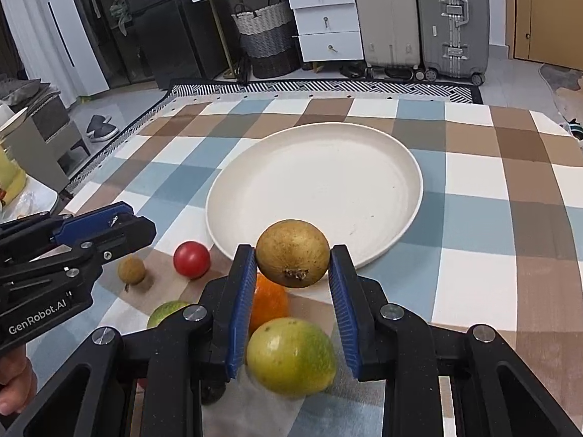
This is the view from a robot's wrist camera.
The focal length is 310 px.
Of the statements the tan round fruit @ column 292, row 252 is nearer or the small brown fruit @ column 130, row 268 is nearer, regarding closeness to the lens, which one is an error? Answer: the small brown fruit is nearer
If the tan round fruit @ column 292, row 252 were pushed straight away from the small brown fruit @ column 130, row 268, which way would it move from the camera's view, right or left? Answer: right
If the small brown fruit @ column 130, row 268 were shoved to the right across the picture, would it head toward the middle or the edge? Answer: the middle
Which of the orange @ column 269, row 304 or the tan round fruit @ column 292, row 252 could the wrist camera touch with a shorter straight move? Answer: the tan round fruit
